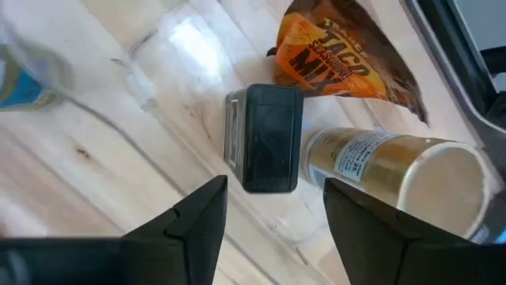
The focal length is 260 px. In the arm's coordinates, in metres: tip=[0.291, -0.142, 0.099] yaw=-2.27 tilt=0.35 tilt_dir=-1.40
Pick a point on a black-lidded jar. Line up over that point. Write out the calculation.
Black-lidded jar: at (265, 138)
Spot straight below the gripper: (261, 173)
Offset right in the picture ≈ 0.002 m
Offset up in the picture ≈ 0.018 m
Picture right, in the arm's axes = (cos(yaw), sin(yaw)) = (cos(-2.27), sin(-2.27)) = (-0.644, -0.765)
Picture up, in the arm's axes = (-sin(yaw), cos(yaw)) = (0.765, -0.644)
Move = offset right × picture right + offset up × picture up = 0.002 × (-0.644, -0.765) + 0.018 × (0.765, -0.644) = (0.012, -0.013) m
Target = tip + move = (0.291, -0.142) + (0.012, -0.013) = (0.303, -0.155) m
Length of the move = √(0.012² + (-0.013)²) = 0.018 m
Lined up to begin with (within 0.02 m)? 0.018 < 0.02, so yes
